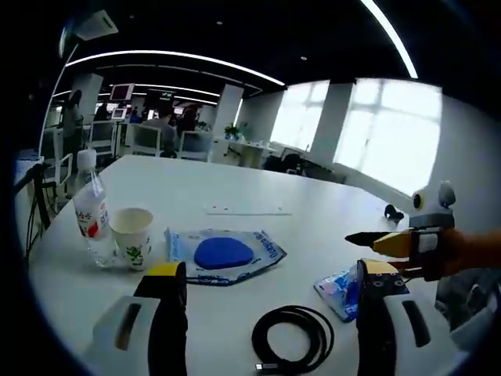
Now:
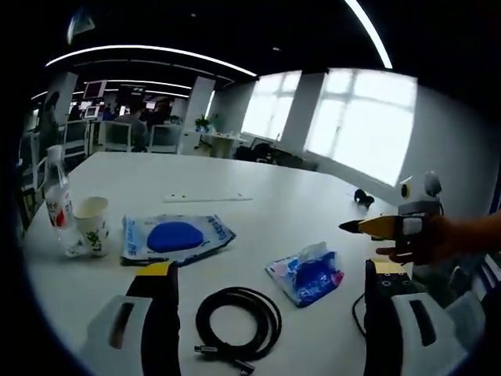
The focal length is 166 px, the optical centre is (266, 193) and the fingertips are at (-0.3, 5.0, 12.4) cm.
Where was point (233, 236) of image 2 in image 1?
[284, 255]
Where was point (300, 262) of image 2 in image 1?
[349, 281]
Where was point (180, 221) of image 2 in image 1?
[227, 236]
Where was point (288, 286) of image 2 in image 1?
[336, 303]
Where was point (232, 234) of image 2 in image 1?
[283, 252]
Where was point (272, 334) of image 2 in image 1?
[323, 349]
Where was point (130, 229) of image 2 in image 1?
[175, 243]
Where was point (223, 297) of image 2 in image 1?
[278, 315]
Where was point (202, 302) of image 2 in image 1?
[258, 320]
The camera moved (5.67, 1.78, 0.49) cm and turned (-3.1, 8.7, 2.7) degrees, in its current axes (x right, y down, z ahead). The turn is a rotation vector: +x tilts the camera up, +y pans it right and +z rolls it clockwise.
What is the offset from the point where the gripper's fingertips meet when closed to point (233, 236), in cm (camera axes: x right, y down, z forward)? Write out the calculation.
In image 1: (284, 255)
Lens distortion: too large to triangulate
Estimated depth ≈ 30.7 cm
Right of the camera ≈ -6.3 cm
Down from the camera ≈ 8.3 cm
From the fingertips = (right, down, depth) - fingertips = (-6.3, 8.3, 30.7) - (-0.3, 5.0, 12.4) = (-6.0, 3.3, 18.3) cm
Would closing now pinch that exact spot? no
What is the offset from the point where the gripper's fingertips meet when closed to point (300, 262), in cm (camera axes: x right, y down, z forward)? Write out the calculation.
In image 1: (349, 281)
Lens distortion: too large to triangulate
Estimated depth ≈ 24.9 cm
Right of the camera ≈ 5.5 cm
Down from the camera ≈ 11.2 cm
From the fingertips = (right, down, depth) - fingertips = (5.5, 11.2, 24.9) - (-0.3, 5.0, 12.4) = (5.8, 6.2, 12.5) cm
Would closing now pinch that exact spot? no
